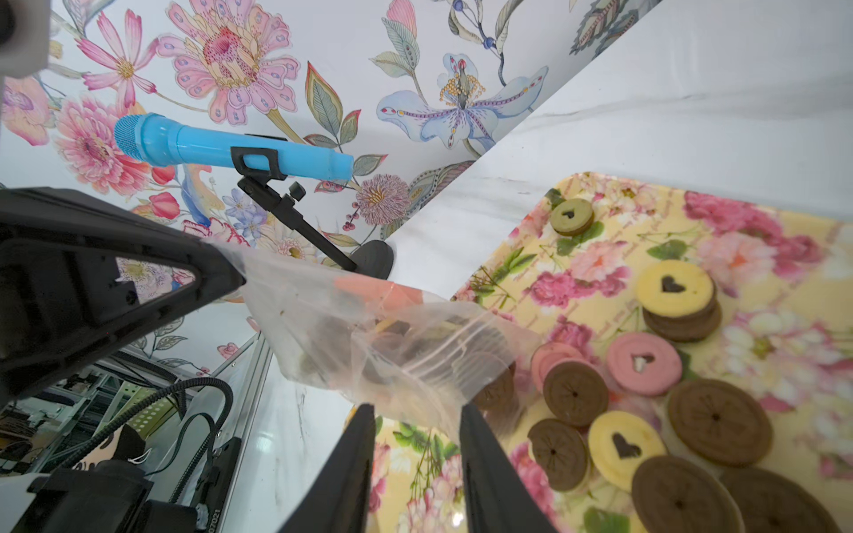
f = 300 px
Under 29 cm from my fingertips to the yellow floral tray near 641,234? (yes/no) Yes.
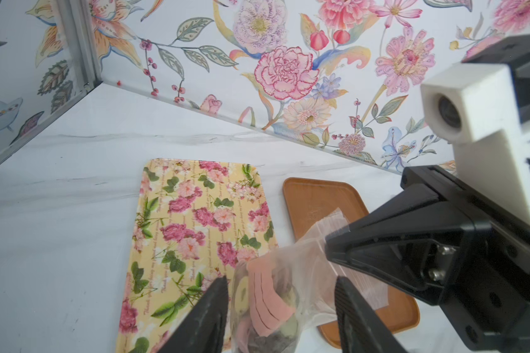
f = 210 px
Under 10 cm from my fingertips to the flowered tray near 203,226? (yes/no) No.
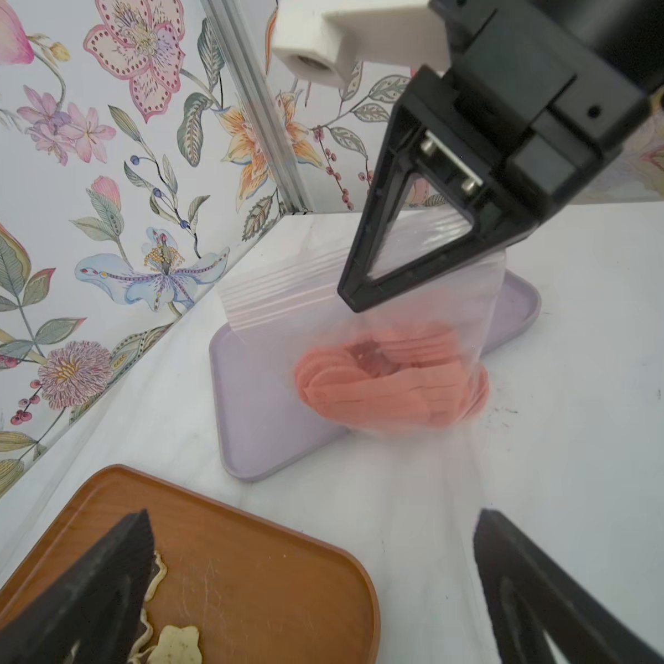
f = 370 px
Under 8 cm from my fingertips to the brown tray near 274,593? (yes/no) No.
